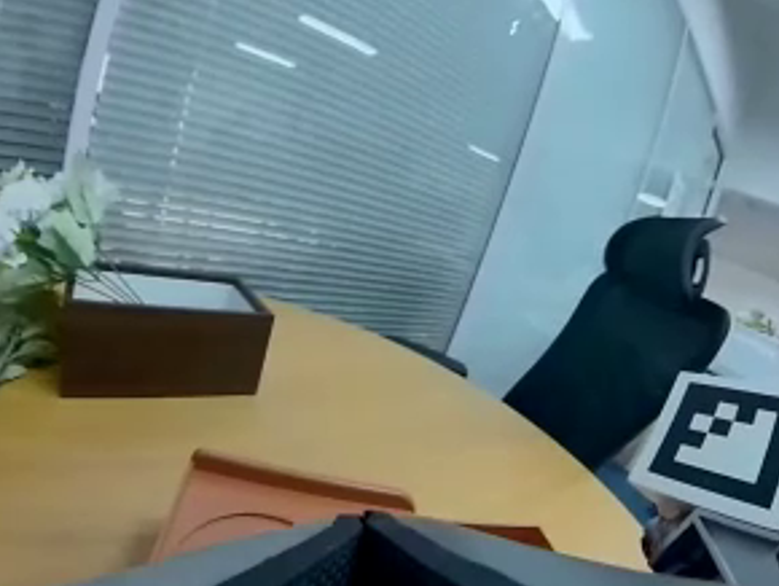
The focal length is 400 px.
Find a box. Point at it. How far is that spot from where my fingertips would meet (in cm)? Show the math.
Where the fingertips would meet: pixel (371, 501), depth: about 11.0 cm
Box: pixel (194, 337), depth: about 37.1 cm
Forward = object depth - fingertip depth = 37.1 - 11.0 = 26.1 cm
Right of the fingertips: about -14.9 cm
Down from the fingertips: about -3.2 cm
Total distance = sqrt(forward^2 + right^2 + down^2) = sqrt(26.1^2 + (-14.9)^2 + (-3.2)^2) = 30.2 cm
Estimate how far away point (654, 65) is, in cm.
139.1
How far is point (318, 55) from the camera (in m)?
0.713
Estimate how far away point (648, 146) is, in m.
1.612
